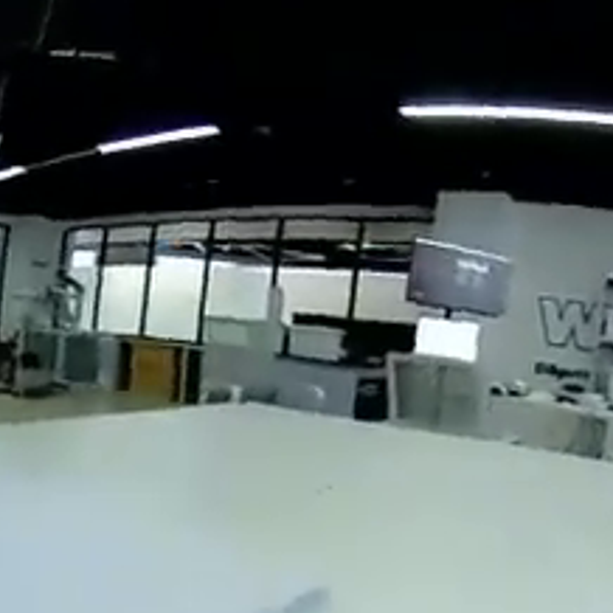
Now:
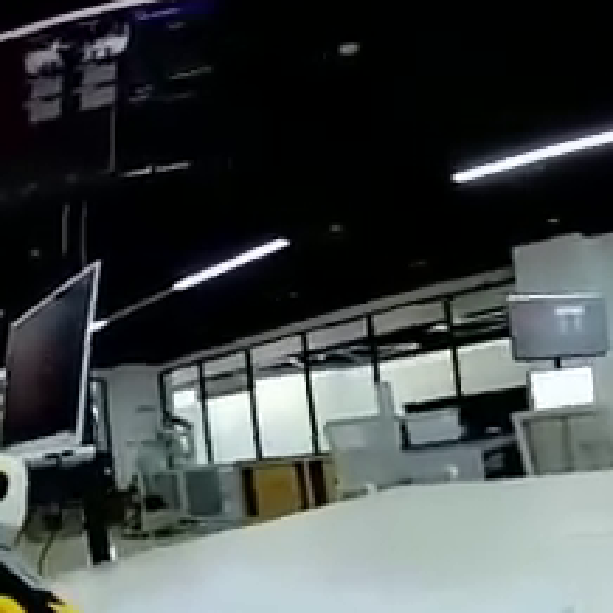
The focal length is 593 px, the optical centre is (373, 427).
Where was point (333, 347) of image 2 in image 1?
[239, 241]
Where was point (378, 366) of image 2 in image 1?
[277, 270]
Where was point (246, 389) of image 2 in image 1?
[144, 263]
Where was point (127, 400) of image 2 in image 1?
[25, 252]
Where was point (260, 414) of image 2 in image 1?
[151, 292]
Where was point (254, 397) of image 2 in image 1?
[150, 273]
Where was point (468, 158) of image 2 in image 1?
[421, 96]
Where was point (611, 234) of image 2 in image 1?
[540, 205]
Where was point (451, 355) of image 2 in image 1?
[352, 276]
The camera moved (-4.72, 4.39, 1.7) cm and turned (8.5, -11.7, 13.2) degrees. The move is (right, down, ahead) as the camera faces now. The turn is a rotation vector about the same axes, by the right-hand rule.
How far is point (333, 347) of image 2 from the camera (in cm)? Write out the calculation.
In image 1: (239, 241)
Lens distortion: too large to triangulate
Estimated depth: about 563.8 cm
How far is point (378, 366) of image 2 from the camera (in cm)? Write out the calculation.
In image 1: (277, 270)
Lens distortion: small
Corrected for the turn = (277, 270) rotated by (-8.5, 11.7, -13.2) degrees = (377, 374)
Disparity in y = 374 - 366 = 8 px, too small to triangulate
Estimated depth: about 561.8 cm
